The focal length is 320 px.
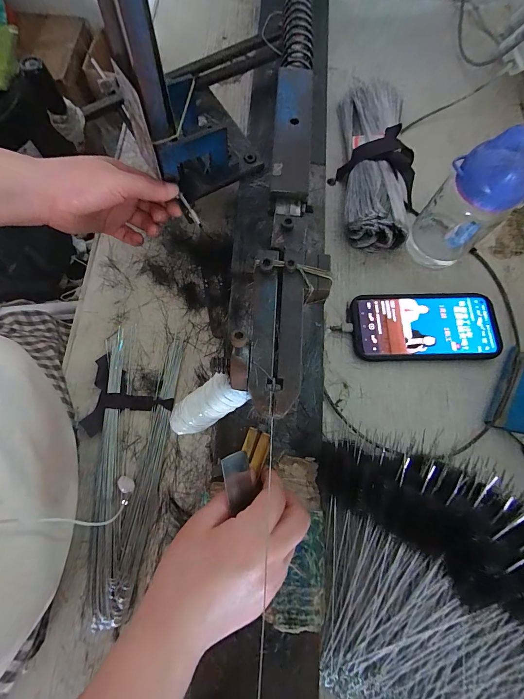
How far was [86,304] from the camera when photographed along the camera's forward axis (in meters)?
0.376

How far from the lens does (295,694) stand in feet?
0.855

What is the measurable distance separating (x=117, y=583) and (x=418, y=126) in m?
0.668

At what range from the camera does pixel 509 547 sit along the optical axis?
6.54 inches

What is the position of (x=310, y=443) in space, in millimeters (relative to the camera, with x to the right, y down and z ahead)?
(46, 88, 295)

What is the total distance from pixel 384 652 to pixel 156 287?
0.416 metres

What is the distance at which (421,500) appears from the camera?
0.203 m

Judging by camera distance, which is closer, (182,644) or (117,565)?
(182,644)

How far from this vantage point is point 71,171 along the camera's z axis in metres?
0.271

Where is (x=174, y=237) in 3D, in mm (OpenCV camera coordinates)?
(-112, -144, 405)

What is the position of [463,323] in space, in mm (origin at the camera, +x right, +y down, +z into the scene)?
(232, -30, 363)

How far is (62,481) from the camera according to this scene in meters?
0.256

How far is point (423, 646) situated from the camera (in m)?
0.252

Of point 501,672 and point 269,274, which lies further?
point 501,672

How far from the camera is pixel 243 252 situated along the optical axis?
33.9 cm

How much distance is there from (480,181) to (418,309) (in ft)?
0.445

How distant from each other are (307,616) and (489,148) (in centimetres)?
42.8

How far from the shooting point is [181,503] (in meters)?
0.318

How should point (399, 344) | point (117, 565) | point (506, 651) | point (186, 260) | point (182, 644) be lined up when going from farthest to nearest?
point (186, 260) → point (399, 344) → point (117, 565) → point (506, 651) → point (182, 644)

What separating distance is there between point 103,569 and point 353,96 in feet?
2.098

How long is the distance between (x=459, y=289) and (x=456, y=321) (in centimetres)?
4.3

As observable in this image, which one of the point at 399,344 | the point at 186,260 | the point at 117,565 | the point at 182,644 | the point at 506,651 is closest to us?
the point at 182,644

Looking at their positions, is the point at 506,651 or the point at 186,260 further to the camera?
the point at 186,260
